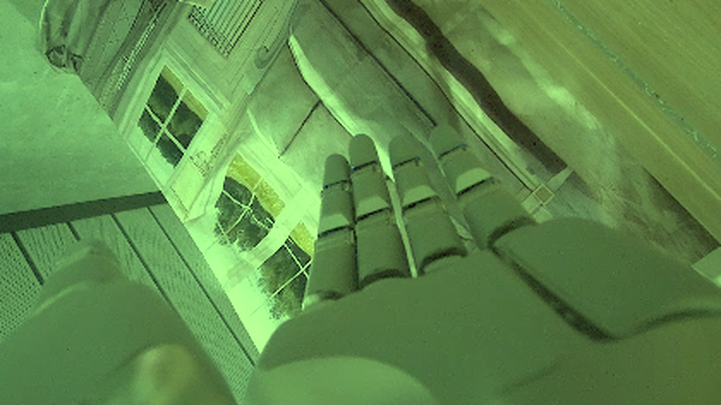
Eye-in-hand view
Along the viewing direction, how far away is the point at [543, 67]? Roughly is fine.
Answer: approx. 64 centimeters
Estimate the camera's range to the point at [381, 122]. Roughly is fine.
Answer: approx. 70 centimeters
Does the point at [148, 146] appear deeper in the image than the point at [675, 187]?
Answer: yes
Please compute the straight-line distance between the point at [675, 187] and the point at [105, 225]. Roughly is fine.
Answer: approx. 200 centimeters
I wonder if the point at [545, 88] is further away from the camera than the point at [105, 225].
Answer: no
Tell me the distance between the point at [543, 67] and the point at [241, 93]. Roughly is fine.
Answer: approx. 63 centimeters
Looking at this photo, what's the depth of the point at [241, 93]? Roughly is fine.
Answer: approx. 88 centimeters
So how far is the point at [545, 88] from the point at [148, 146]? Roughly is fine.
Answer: approx. 95 centimeters
